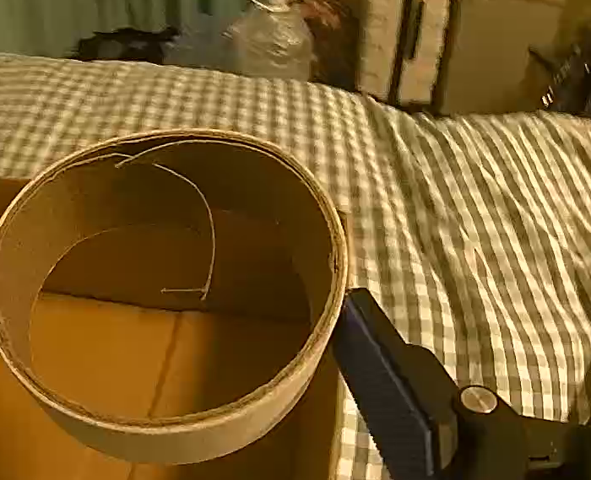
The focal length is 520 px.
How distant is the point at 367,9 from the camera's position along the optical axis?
1.53 meters

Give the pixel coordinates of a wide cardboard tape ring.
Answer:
[165,302]

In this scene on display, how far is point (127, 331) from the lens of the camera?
329 millimetres

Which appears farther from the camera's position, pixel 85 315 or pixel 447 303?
pixel 447 303

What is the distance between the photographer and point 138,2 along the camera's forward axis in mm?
1980

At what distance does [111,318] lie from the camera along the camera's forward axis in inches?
13.13

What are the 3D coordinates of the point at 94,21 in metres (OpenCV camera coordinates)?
(-0.838, -0.928, 1.956)

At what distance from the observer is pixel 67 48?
176.9cm

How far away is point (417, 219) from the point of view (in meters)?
0.43

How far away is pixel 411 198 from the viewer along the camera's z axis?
1.453 ft

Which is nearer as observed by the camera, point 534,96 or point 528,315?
point 528,315

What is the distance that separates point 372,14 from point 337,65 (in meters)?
0.27

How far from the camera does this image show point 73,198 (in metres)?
0.13

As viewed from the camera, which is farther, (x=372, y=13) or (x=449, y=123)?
(x=372, y=13)

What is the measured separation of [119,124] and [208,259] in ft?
0.77

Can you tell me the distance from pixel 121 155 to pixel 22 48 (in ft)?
5.33

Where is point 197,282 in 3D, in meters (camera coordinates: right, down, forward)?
(-0.060, 0.027, 0.319)

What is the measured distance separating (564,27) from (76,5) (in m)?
1.85
